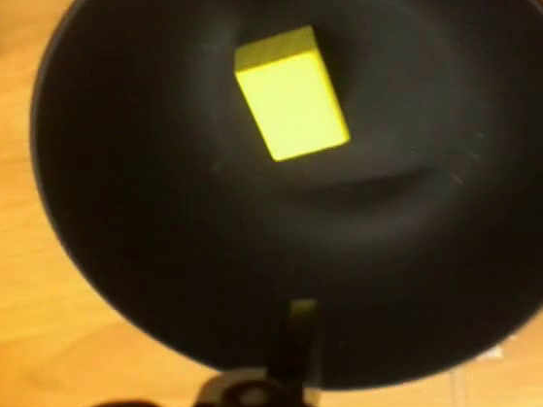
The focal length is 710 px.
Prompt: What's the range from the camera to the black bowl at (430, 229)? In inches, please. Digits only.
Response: 11.2

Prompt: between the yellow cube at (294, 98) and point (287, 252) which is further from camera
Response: point (287, 252)

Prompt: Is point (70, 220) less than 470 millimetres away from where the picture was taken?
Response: yes

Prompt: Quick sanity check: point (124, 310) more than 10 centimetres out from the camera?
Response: yes

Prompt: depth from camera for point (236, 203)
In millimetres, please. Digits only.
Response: 296

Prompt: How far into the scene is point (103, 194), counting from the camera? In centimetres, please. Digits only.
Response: 25.4

